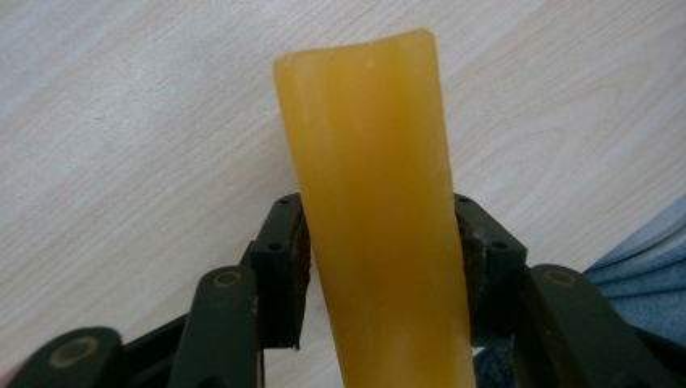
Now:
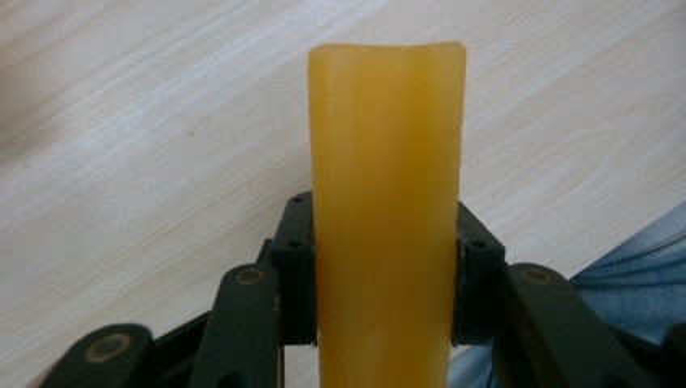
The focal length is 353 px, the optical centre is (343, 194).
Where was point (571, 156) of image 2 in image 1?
[502, 168]
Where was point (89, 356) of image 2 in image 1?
on the gripper
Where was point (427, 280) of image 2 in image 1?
moved
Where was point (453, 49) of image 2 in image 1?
moved
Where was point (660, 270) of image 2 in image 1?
[643, 278]
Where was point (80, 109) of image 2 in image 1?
out of view
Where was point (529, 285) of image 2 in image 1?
on the gripper
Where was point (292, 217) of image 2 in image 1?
on the gripper
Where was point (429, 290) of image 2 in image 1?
moved
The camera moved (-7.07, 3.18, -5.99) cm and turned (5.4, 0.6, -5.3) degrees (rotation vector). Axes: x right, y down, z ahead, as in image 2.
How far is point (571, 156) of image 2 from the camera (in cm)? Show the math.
Match in image 1: (502, 168)
Lens distortion: small
Without the rotation = (502, 168) rotated by (-5.4, -0.6, 5.3) degrees = (498, 216)
Parallax in x = 498 - 571 = -73 px
Pixels from centre = 498 - 343 = 155 px
Depth = (focal length * move right - pixels from centre * move ahead) / parallax = (353 * (-7.07) - 155 * (-5.99)) / (-73) = (-2495.71 - (-928.45)) / (-73) = -1567.26 / (-73) = 21.5 cm
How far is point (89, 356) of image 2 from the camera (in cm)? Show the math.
Match in image 1: it moves with the camera, so can't triangulate
Estimated depth ~ 5.3 cm
